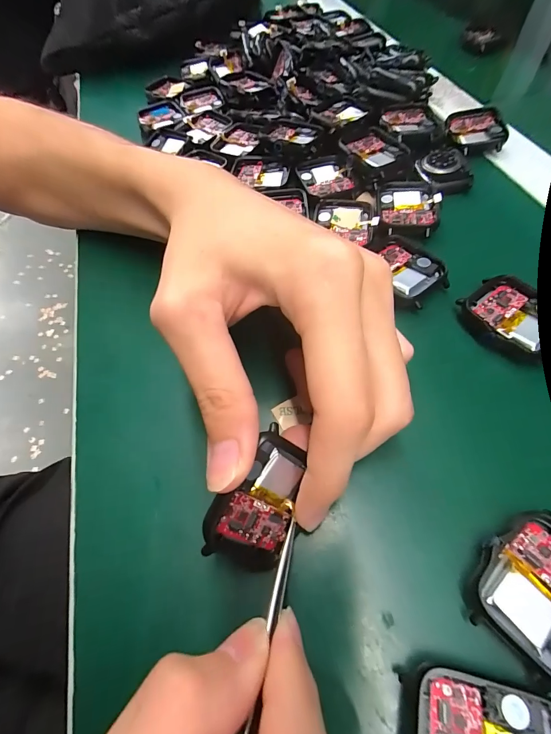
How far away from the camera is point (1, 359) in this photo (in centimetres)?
110.9

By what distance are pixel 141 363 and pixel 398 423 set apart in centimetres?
13.1

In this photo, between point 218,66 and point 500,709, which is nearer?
point 500,709

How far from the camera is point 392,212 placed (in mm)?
216

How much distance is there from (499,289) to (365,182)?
0.376 ft

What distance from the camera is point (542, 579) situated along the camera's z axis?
116mm

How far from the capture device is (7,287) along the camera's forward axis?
1312 millimetres

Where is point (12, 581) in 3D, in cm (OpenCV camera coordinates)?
(-20.0, 16.3, 25.9)

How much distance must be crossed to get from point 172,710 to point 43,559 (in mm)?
262

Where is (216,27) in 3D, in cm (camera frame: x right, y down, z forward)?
(-6.2, -35.4, 35.7)

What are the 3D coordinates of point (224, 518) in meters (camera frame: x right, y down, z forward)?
(-0.018, 0.052, 0.117)

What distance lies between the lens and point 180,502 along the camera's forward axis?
14.2 centimetres

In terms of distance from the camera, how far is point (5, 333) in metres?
1.169

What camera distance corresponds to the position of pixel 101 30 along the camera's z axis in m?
0.346

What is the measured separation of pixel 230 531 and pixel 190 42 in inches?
18.49

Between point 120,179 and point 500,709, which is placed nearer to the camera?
point 500,709

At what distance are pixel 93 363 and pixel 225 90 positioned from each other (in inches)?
10.62

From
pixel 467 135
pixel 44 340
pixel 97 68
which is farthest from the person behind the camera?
pixel 44 340

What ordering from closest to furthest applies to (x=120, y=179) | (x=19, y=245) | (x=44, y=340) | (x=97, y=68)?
(x=120, y=179) → (x=97, y=68) → (x=44, y=340) → (x=19, y=245)

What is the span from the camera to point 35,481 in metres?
0.311

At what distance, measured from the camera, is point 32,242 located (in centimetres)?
138.7

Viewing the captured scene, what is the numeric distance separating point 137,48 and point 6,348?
43.69 inches

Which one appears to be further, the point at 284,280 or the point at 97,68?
the point at 97,68
